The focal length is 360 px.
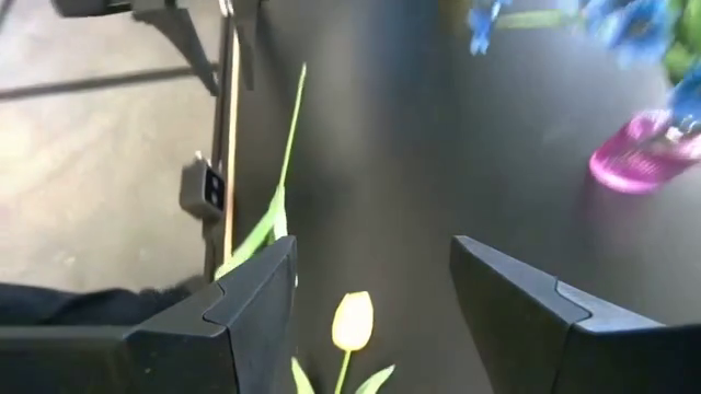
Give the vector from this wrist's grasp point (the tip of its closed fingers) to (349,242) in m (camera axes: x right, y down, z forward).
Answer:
(-0.009, 0.031, 0.264)

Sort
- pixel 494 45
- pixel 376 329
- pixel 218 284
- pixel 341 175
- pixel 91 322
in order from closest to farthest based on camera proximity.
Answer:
pixel 218 284, pixel 376 329, pixel 341 175, pixel 494 45, pixel 91 322

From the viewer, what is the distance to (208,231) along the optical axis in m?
0.385

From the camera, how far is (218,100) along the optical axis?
47.6 cm

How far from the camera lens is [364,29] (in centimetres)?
50.4

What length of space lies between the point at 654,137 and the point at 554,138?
0.335ft

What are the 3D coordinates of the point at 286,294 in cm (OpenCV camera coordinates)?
(-1.6, 2.6, 9.2)

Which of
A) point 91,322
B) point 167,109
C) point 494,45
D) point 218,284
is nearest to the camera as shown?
point 218,284

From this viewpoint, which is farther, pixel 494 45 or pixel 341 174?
pixel 494 45

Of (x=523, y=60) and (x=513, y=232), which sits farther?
(x=523, y=60)

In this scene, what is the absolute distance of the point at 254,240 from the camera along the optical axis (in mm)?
378

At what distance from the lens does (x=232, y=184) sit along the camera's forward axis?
41.6 cm

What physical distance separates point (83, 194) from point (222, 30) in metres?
1.324

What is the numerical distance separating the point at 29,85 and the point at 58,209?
80.8 cm

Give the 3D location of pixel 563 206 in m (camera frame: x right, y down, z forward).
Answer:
(0.222, 0.012, 0.366)

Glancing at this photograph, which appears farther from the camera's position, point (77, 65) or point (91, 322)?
point (77, 65)

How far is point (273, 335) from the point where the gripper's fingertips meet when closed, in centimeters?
4.1

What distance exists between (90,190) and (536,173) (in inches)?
65.95

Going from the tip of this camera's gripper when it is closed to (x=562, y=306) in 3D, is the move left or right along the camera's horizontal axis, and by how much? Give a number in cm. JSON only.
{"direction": "right", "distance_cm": 2.8}

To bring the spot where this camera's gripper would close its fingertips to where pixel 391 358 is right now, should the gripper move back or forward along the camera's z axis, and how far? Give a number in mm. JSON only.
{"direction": "forward", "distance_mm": 213}

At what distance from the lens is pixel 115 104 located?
1.661 metres

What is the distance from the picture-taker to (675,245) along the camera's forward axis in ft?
1.109

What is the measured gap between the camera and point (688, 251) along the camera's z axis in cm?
33.5

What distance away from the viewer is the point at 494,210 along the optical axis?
0.372 meters

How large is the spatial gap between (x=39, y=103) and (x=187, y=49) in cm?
201.2

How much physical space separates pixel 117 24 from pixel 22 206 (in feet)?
3.519

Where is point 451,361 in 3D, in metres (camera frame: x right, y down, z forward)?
(0.092, 0.149, 0.316)
